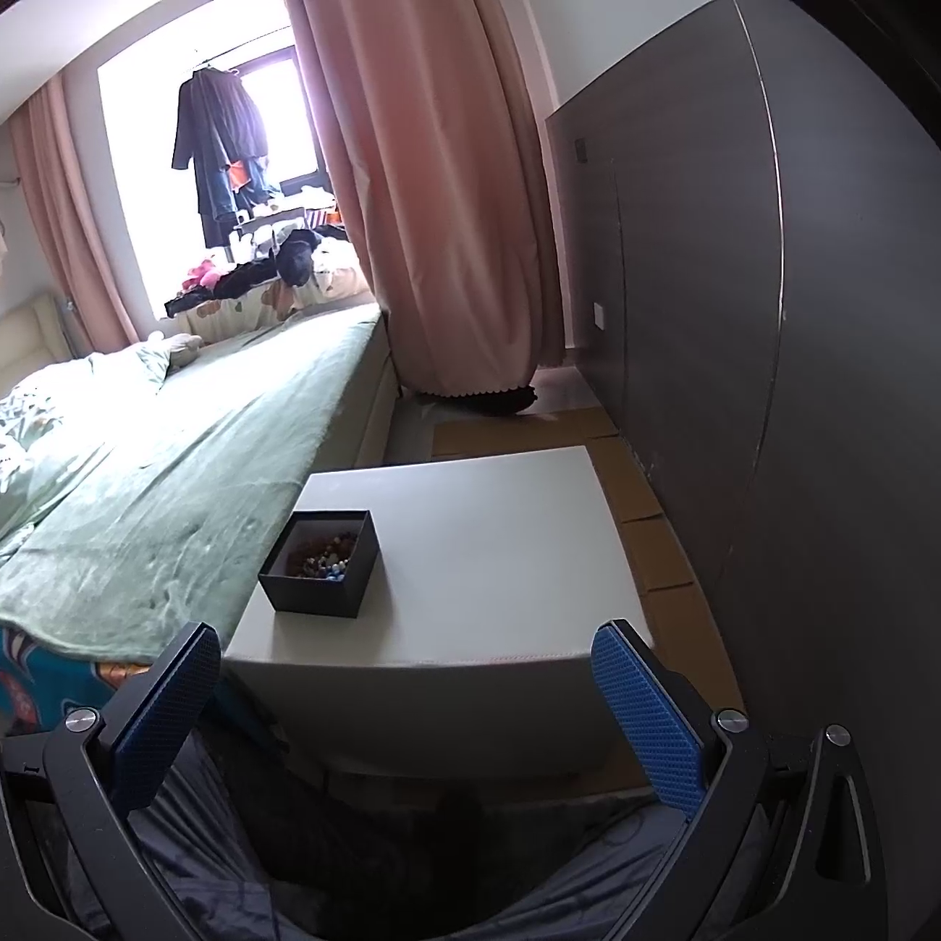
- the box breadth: 0.123 m.
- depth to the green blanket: 0.663 m.
